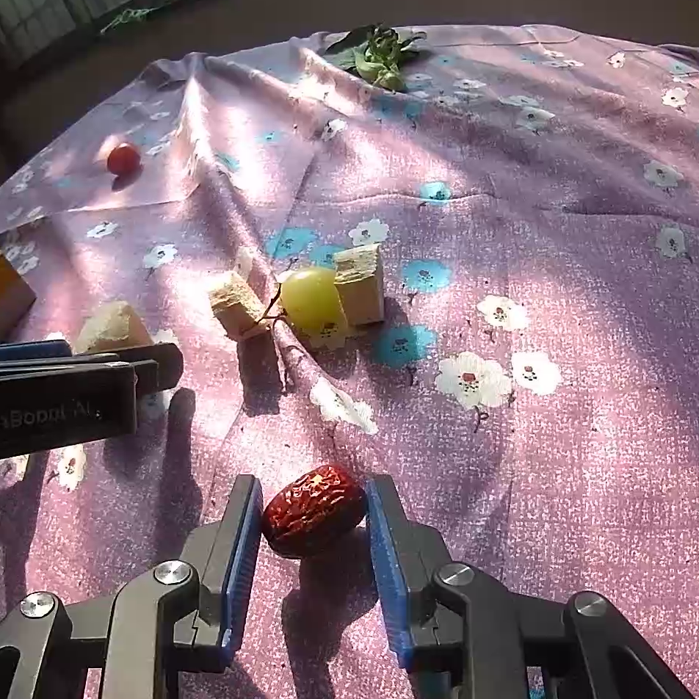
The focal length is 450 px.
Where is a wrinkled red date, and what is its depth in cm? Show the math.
Pixel: (312, 519)
Endpoints: (268, 543), (359, 482)
Apparent size = sqrt((359 - 268)**2 + (543 - 482)**2) = 110 px
Physical size ~ 2.9 cm
Depth = focal length * physical size / apparent size = 450 * 2.9 / 110 = 11.9 cm
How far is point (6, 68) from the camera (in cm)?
131.6
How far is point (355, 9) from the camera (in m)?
0.89
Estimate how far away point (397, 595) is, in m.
0.07
